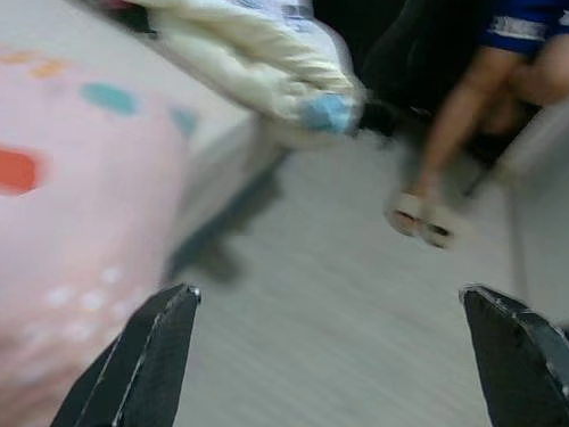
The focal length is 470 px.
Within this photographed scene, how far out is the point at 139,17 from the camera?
84.2 cm

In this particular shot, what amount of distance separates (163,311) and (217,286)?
3.122ft

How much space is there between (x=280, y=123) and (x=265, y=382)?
0.499 m

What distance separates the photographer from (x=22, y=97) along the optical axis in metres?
0.411

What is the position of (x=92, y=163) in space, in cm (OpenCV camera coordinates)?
(-16.9, -4.4, 41.2)

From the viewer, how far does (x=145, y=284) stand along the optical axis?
0.415 meters

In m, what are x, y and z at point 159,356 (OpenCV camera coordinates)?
(-0.023, 0.026, 0.084)

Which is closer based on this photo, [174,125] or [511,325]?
[511,325]

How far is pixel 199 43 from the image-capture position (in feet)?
2.685

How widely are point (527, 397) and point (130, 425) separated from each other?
0.068 m

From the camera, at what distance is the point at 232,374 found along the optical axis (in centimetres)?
89.3

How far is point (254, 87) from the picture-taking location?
2.663ft

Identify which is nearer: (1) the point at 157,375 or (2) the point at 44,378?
(1) the point at 157,375

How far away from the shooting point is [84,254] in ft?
1.187

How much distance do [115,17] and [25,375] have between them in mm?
711

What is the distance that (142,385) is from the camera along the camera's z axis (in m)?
0.076

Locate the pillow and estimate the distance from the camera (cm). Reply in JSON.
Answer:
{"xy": [30, 183], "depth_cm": 36.2}

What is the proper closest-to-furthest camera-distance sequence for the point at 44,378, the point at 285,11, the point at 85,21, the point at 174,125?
the point at 44,378 → the point at 174,125 → the point at 85,21 → the point at 285,11
